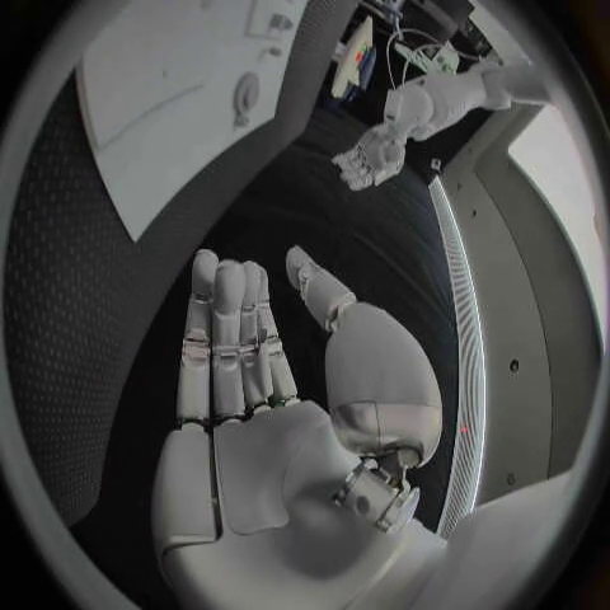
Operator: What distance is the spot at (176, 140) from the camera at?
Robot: 13.3 centimeters
